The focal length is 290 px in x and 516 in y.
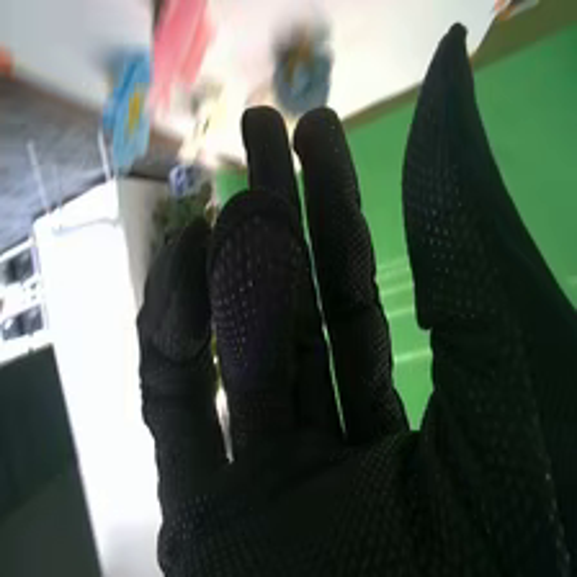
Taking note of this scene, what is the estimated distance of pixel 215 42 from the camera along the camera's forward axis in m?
0.197

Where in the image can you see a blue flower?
(127, 114)

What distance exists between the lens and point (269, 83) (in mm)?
262

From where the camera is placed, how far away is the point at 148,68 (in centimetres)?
19.1

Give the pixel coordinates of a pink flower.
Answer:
(181, 45)

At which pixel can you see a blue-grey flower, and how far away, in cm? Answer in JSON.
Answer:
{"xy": [302, 70], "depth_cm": 23.7}
